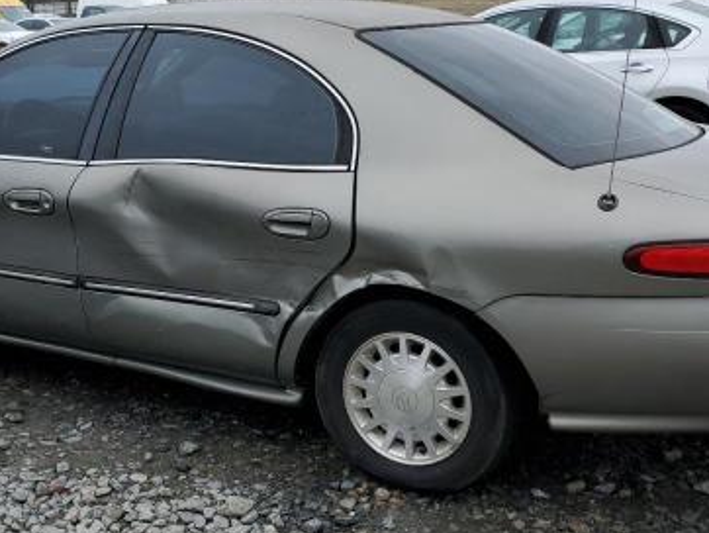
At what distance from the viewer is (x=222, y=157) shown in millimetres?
3693

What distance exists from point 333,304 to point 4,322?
1544mm

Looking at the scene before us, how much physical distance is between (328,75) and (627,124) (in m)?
1.05

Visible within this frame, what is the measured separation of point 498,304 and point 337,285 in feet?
1.74

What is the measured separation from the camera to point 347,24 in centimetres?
379

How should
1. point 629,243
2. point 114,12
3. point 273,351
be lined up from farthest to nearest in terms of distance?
point 114,12, point 273,351, point 629,243

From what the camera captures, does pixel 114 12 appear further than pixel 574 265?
Yes

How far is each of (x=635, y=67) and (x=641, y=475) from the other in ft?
18.4

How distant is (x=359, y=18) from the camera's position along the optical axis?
12.8ft

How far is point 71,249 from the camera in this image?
13.0 ft

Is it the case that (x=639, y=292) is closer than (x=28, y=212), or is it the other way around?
(x=639, y=292)

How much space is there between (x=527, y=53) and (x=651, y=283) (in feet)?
4.47

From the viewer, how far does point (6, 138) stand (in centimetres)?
422

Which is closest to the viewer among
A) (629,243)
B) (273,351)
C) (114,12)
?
(629,243)

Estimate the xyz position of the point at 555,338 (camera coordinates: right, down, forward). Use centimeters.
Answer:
(58, 21, 316)

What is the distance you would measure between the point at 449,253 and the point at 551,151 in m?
0.45

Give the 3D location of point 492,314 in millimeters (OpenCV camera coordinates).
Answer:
(405, 142, 3221)

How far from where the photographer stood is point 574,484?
11.9 ft

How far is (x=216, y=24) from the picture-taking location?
3903 millimetres

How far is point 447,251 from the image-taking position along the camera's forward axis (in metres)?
3.25

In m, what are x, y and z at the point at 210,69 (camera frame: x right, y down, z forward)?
(-0.51, -0.69, 3.86)

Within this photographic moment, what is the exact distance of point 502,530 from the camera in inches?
132

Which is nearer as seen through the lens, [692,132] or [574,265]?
[574,265]
